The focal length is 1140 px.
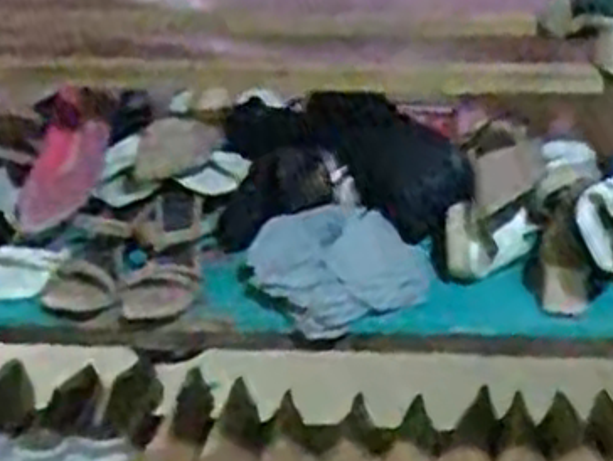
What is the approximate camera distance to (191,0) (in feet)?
4.747

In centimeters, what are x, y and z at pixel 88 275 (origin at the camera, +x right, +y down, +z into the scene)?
(-25.3, 5.2, 133.3)

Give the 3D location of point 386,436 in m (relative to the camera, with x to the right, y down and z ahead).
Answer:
(0.120, 0.308, 1.694)

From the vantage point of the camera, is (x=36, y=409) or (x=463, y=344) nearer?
(x=463, y=344)

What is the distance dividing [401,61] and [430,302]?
28.9 cm

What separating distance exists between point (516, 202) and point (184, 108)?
41.0cm

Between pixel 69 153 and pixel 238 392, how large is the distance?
0.517 metres

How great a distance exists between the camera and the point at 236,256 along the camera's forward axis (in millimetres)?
1321

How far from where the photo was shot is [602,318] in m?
1.243

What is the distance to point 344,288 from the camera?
48.81 inches

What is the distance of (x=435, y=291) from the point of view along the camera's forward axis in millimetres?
1286

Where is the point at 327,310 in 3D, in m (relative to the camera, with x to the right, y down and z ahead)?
(0.023, 0.087, 1.241)

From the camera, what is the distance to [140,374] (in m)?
1.626

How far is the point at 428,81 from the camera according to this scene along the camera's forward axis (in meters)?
1.360

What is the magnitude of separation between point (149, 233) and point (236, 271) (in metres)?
0.115

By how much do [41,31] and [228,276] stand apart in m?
0.336

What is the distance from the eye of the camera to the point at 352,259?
129.2 cm

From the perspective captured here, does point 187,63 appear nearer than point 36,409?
Yes

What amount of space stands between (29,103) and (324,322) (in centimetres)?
43.9

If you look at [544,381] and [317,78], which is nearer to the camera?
[317,78]

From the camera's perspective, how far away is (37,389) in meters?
1.616
